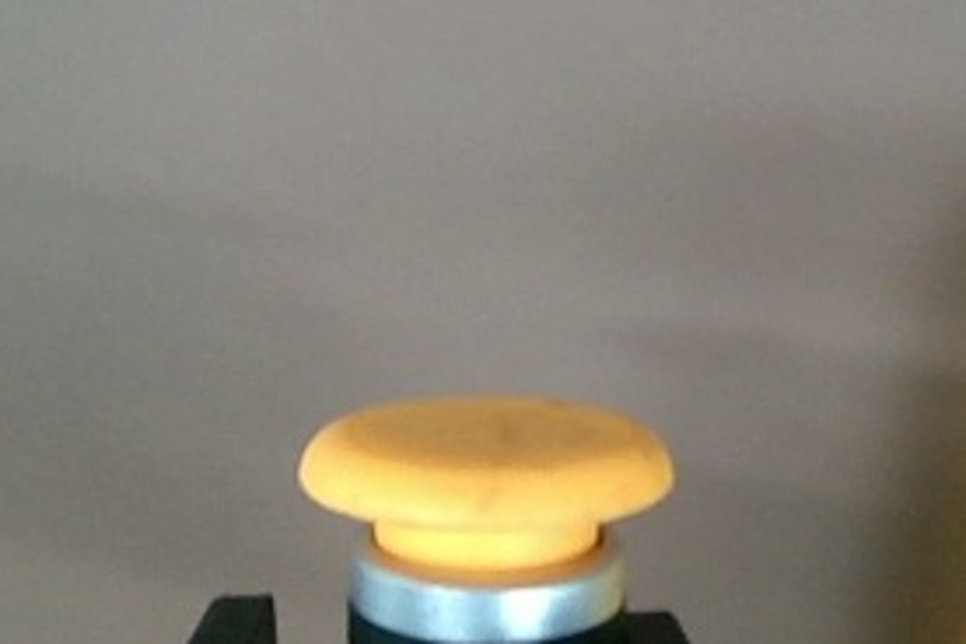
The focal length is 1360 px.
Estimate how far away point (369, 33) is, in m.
0.265
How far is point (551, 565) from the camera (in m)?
0.145
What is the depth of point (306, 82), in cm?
26.9
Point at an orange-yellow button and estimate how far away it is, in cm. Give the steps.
Position in the image: (488, 484)
Edge pixels: (302, 484), (670, 484)
Apparent size = 670 - 302 = 368 px
Real size ~ 4.0 cm
Depth = focal length * real size / apparent size = 1360 * 4.0 / 368 = 14.8 cm
